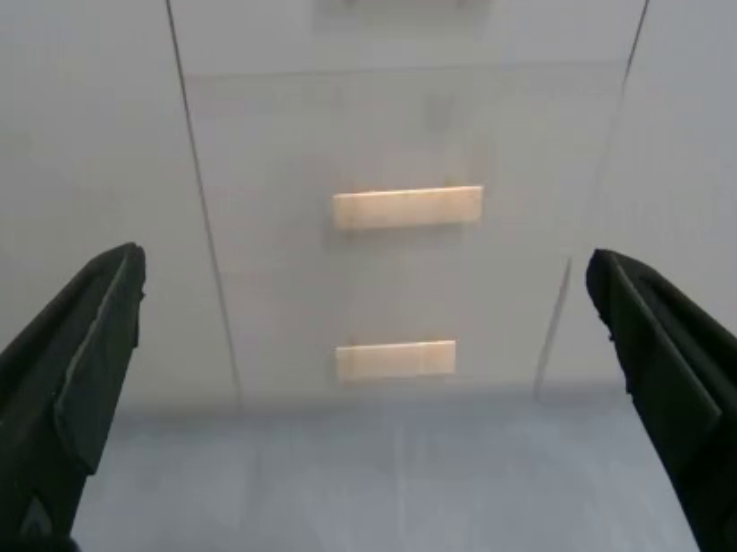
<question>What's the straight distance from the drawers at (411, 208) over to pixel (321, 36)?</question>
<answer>19.1 centimetres</answer>
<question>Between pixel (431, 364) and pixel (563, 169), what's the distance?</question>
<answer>30.0 centimetres</answer>
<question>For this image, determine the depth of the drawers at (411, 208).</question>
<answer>58.6 centimetres</answer>
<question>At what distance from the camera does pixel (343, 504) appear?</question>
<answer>76.1 centimetres</answer>
